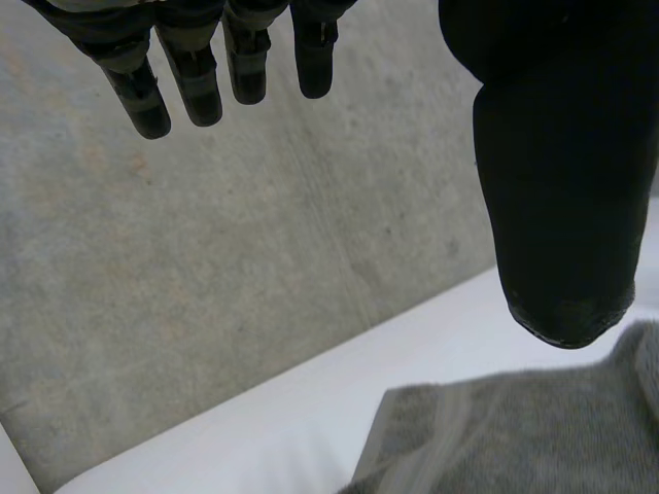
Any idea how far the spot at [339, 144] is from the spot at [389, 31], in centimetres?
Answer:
22.9
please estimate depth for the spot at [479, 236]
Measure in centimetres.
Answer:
79.2
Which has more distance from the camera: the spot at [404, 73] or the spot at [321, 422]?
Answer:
spot at [404, 73]
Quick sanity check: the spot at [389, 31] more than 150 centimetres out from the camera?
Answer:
No
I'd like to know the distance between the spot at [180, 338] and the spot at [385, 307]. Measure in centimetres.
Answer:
35.7
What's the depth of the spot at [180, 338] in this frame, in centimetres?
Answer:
64.9
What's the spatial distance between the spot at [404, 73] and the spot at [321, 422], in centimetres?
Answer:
60.4
